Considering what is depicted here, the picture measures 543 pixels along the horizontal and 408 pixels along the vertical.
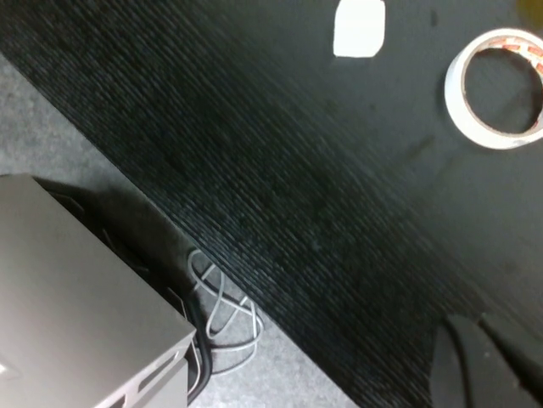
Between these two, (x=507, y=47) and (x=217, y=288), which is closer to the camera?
(x=507, y=47)

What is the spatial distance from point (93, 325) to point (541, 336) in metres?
0.433

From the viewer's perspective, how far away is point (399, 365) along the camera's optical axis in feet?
1.305

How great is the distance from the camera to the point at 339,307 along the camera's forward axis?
0.395 m

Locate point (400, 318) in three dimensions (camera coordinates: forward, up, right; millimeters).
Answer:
(399, -84, 105)

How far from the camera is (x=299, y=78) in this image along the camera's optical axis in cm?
40.4

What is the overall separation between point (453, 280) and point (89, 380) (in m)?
0.334

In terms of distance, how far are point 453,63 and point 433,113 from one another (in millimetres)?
41

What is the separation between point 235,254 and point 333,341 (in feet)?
0.328

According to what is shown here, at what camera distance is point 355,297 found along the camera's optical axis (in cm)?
39.6

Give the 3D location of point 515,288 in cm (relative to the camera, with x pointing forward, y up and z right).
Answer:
(41.0, -6.2, 19.9)

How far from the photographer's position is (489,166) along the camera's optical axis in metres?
0.414

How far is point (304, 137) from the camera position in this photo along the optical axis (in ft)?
1.315

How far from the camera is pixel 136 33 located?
0.394 meters

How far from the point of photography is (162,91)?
1.289 ft

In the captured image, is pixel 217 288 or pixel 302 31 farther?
pixel 217 288

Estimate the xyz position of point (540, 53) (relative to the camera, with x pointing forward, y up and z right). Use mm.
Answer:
(409, 124, 219)

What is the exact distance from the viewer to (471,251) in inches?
16.06

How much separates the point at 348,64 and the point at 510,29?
129mm

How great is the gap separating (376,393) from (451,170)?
18.4 cm
